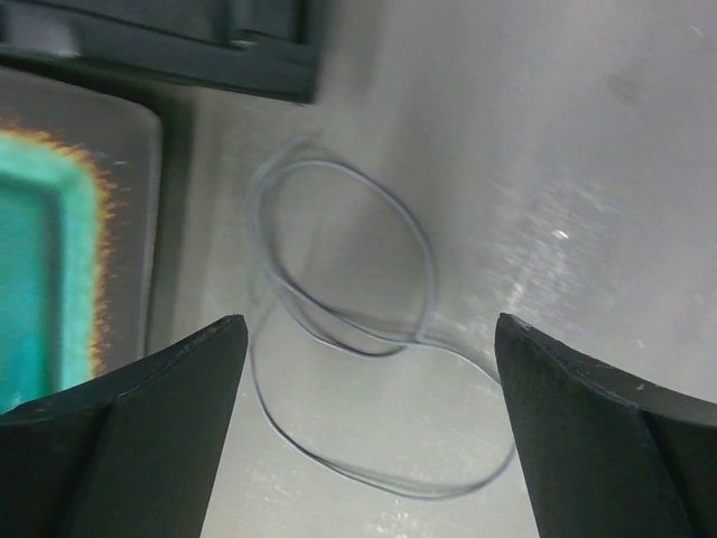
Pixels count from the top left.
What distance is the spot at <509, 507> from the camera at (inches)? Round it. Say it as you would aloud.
Eight inches.
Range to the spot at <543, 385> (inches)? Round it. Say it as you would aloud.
Four inches.
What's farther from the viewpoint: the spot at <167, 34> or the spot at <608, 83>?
The spot at <608, 83>.
